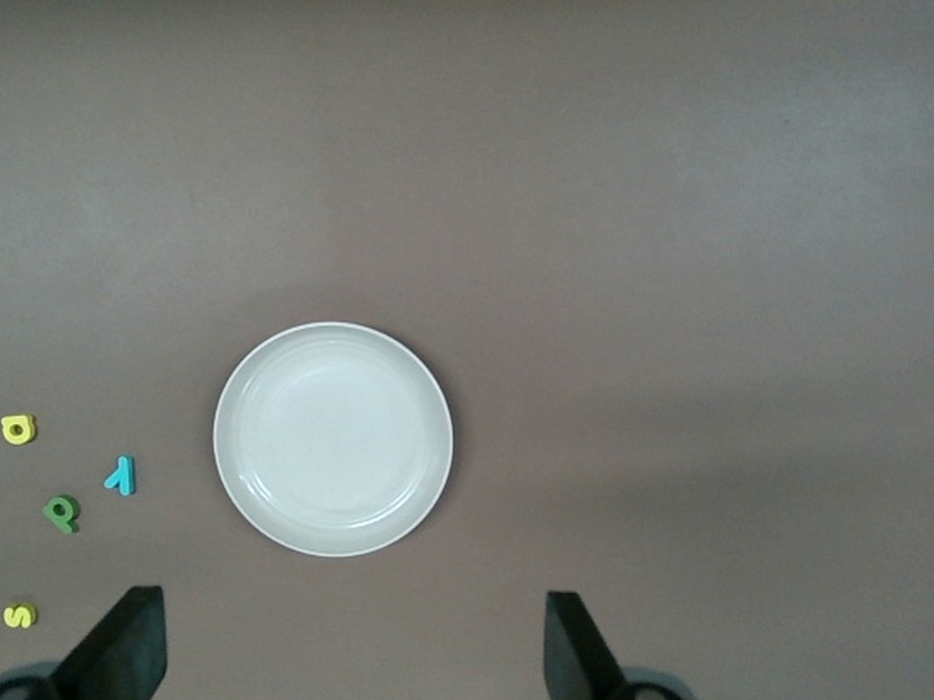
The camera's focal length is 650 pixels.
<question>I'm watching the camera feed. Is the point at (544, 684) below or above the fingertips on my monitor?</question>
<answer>below</answer>
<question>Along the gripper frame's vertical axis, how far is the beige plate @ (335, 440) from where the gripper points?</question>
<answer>down 45mm</answer>
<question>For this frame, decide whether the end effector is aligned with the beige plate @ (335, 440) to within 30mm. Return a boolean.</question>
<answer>false</answer>
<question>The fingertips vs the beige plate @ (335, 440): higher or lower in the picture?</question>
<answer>lower</answer>
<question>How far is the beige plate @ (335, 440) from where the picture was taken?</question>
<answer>roughly 553mm</answer>
